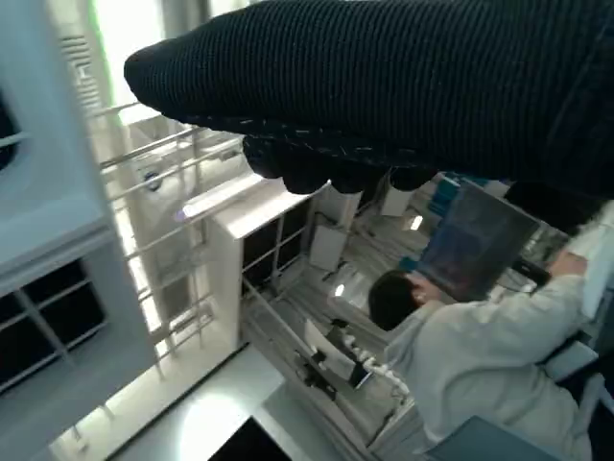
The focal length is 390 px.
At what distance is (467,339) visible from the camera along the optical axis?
1055 mm

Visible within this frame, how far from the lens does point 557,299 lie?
98.9 centimetres

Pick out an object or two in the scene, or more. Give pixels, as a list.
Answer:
- seated person (461, 355)

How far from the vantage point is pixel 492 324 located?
102.5 centimetres

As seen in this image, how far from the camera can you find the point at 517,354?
3.288 feet

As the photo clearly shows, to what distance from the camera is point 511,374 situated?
1.048 m

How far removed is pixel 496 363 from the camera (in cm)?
101.9

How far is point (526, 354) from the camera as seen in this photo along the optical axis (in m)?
0.997

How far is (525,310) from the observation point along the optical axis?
3.262 ft
